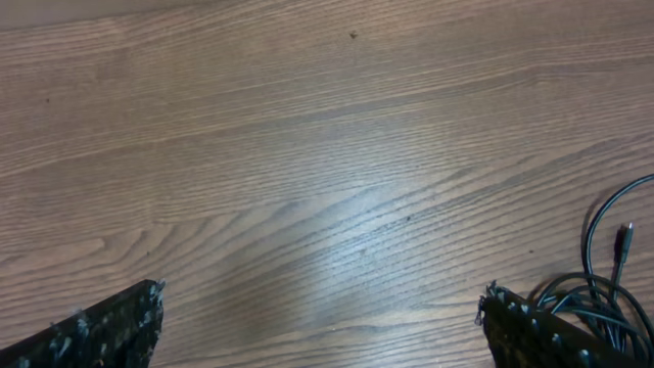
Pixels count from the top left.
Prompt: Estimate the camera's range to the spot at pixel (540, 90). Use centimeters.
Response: 37.2 cm.

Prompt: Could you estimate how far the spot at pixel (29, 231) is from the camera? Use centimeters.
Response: 31.4 cm.

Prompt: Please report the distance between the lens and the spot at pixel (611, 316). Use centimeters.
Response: 30.0 cm.

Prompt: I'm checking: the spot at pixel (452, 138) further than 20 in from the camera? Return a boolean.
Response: False

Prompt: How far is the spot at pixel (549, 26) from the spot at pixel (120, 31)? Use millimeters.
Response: 503 mm.

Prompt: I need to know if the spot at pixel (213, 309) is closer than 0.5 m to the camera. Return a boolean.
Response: True

